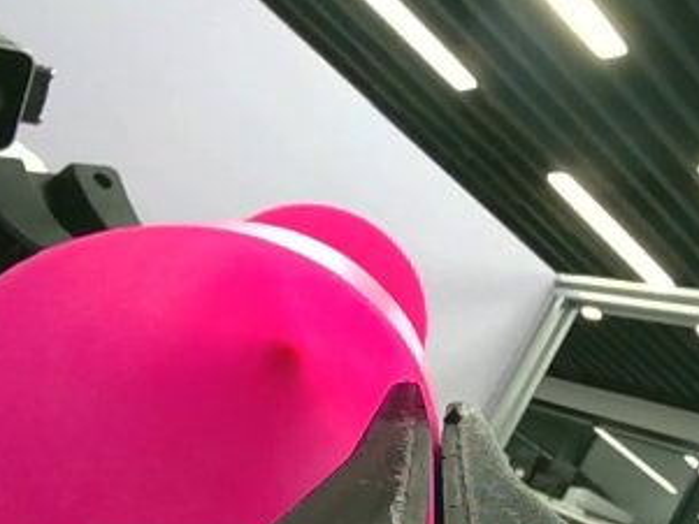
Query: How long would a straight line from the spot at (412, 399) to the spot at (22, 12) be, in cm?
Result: 73.9
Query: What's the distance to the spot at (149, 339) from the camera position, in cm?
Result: 13.9
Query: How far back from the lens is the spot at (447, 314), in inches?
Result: 39.9
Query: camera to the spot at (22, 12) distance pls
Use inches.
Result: 30.9
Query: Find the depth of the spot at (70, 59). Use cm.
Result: 80.4
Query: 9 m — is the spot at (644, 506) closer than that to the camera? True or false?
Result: True
